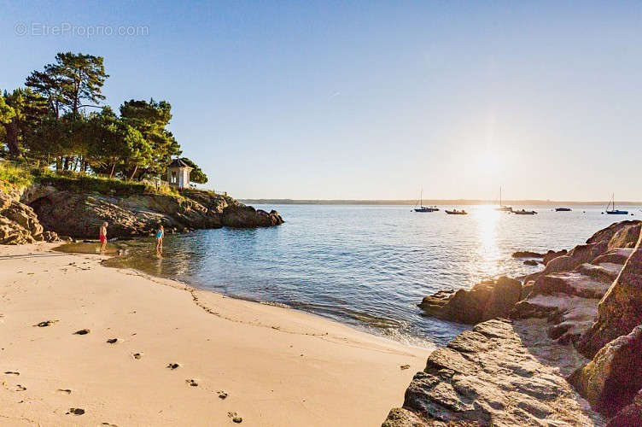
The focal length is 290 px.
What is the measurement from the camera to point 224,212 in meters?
53.6

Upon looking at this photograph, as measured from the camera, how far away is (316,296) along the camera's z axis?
1455 cm

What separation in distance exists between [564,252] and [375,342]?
1813 cm

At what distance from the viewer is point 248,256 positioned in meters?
25.2

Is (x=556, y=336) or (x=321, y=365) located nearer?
(x=556, y=336)

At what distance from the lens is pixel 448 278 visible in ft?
63.3

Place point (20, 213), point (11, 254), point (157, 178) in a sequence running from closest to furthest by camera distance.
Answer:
point (11, 254)
point (20, 213)
point (157, 178)

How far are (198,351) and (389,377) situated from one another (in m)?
4.32

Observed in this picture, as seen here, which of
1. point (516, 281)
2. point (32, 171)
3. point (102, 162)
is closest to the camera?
point (516, 281)

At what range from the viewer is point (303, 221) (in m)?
79.6

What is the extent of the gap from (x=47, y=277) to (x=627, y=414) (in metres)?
17.8

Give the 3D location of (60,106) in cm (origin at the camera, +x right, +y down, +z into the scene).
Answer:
(-3854, -1583, 4256)

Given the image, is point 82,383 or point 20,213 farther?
point 20,213

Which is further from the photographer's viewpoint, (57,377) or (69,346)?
(69,346)

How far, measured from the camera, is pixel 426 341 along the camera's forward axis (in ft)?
32.4

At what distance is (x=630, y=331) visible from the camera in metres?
3.74

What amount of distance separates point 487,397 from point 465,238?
4658 centimetres

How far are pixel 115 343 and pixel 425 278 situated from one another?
17.0m

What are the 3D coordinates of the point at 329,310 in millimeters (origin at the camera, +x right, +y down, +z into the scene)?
(393, 4250, 12633)

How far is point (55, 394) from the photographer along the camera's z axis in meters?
4.50

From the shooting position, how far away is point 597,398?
10.4ft

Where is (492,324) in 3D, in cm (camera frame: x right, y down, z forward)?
(340, 221, 571)

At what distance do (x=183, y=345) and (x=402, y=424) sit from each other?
5.76 metres
